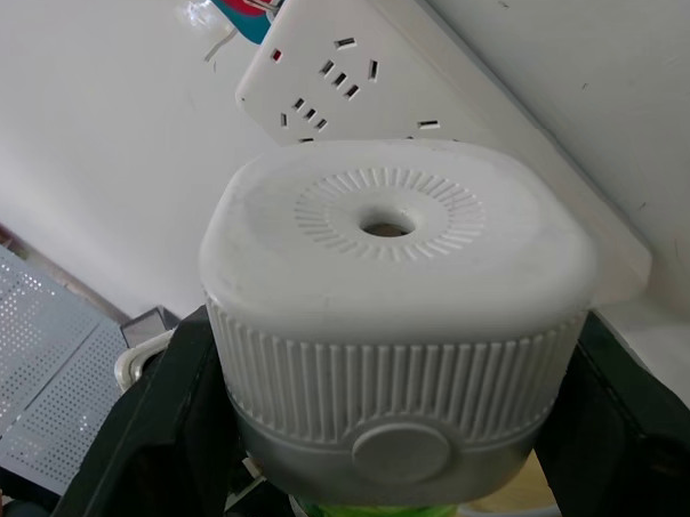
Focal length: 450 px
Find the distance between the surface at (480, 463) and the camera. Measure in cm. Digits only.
6.7
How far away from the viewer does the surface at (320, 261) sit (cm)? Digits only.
6.0
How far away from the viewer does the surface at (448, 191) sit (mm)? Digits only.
76
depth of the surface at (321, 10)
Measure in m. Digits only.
0.130
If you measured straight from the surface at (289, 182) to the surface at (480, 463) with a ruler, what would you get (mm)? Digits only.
54
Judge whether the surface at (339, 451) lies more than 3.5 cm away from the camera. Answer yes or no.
yes
